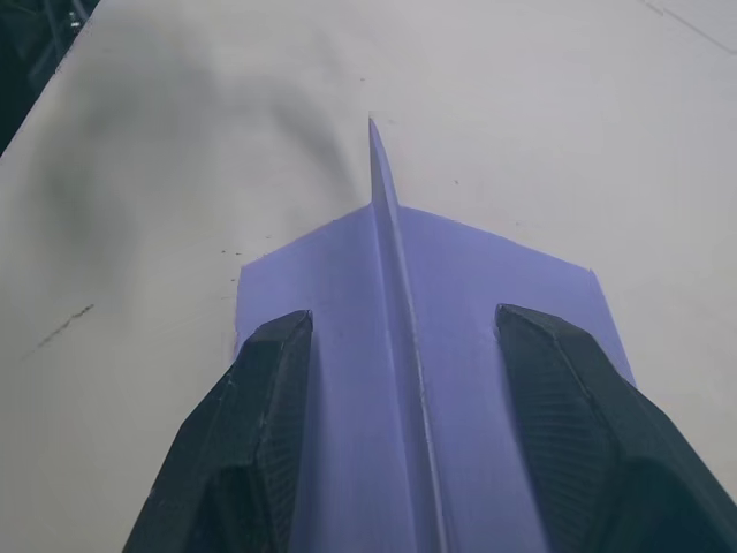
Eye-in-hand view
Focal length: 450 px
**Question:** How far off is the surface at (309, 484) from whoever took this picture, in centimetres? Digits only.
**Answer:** 8.4

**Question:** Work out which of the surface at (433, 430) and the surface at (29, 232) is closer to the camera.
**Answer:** surface at (433, 430)

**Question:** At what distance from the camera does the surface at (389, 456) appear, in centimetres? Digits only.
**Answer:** 8.7

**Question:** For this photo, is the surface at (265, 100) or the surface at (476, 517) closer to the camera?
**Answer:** surface at (476, 517)

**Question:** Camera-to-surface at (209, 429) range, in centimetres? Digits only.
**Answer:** 6.2

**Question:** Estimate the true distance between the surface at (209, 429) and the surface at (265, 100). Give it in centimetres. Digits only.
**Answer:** 14.4

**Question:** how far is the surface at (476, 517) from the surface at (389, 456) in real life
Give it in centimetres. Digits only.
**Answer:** 1.9

